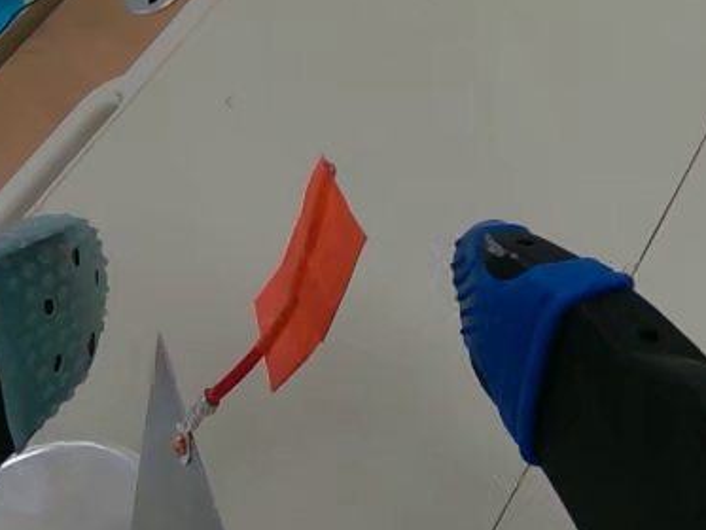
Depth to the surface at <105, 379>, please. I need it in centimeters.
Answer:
29.3 centimeters.
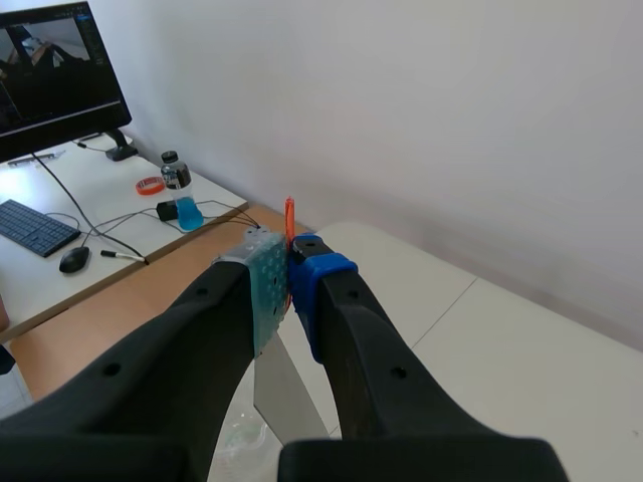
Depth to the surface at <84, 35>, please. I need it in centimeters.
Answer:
116.7 centimeters.
